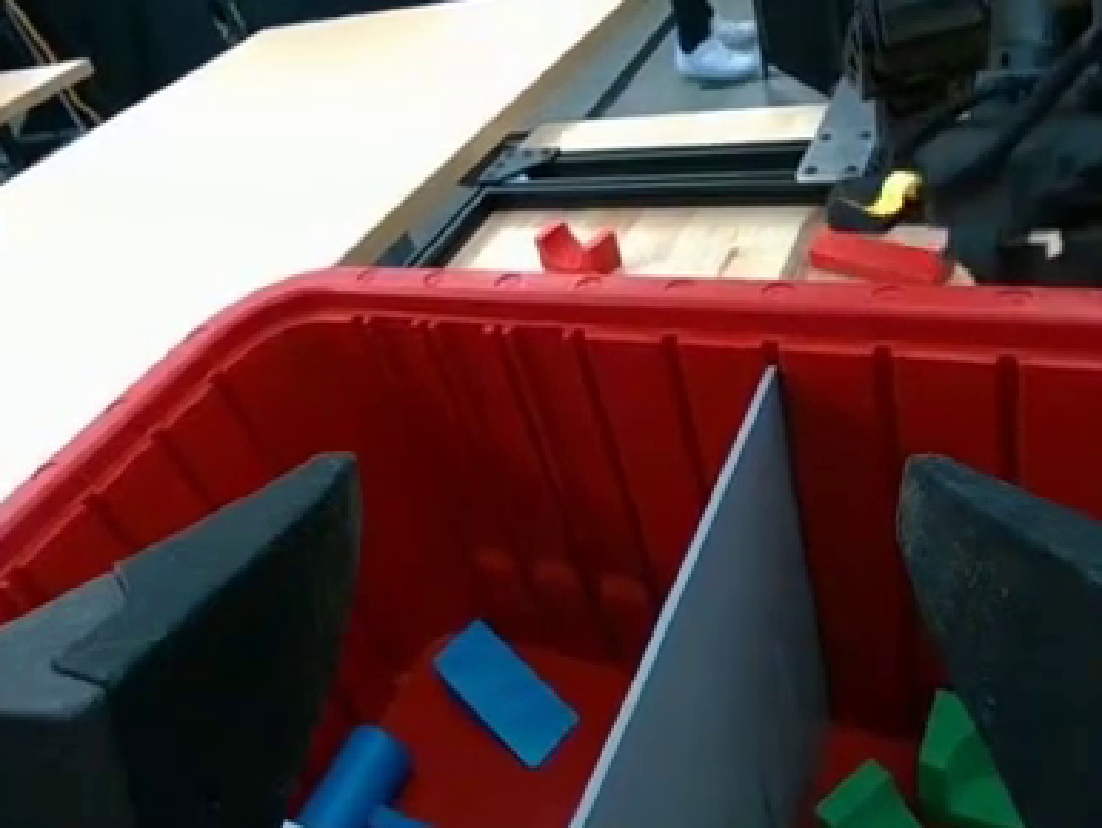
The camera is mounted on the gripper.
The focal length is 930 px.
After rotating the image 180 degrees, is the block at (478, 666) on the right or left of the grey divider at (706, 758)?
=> right
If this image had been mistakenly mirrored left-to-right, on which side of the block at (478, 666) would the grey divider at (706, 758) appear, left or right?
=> left
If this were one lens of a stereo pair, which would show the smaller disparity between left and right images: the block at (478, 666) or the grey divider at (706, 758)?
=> the block
